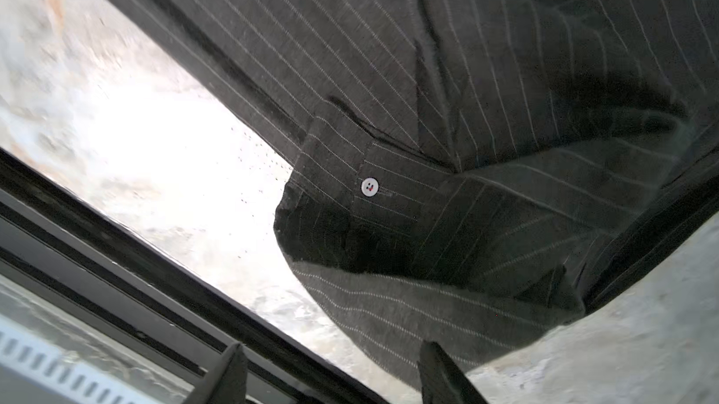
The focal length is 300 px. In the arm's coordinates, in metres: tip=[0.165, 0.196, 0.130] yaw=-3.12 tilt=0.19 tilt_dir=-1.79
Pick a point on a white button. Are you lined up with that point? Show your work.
White button: pixel (369, 186)
Where the gripper would land: (321, 273)
Gap right in the image ≈ 0.033 m
Gap up in the image ≈ 0.022 m
Image right, in the arm's axes = (cos(yaw), sin(yaw)) = (cos(-3.12), sin(-3.12)) = (-1.000, -0.022)
Image up, in the arm's axes = (-sin(yaw), cos(yaw)) = (0.022, -1.000)
Move = gap right * image right + gap up * image up = 0.033 * (-1.000, -0.022) + 0.022 * (0.022, -1.000) = (-0.033, -0.023) m
New position = tip + move = (0.165, 0.196) + (-0.033, -0.023) = (0.132, 0.173) m
Length of the move = sqrt((-0.033)^2 + (-0.023)^2) = 0.040 m
Lined up (within 0.02 m)? 0.040 >= 0.02, so no
